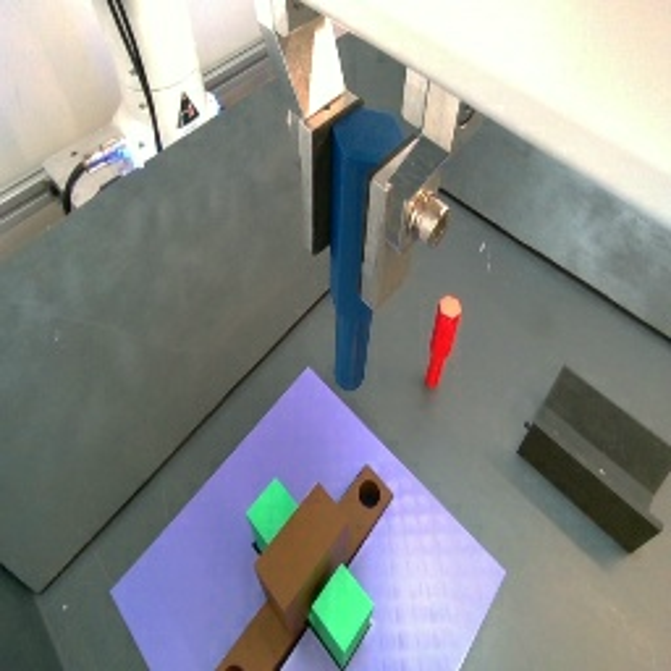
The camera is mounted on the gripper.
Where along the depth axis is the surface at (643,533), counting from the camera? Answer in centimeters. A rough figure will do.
Maybe 37 cm.
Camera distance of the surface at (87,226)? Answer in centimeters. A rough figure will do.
40 cm or so.
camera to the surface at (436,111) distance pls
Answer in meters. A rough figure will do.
The surface at (436,111) sits about 0.11 m away.
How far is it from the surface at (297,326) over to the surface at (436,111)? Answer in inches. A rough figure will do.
Approximately 17 in.
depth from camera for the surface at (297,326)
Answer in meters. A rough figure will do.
Approximately 0.53 m.
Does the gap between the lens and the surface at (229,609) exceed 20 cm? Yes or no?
Yes
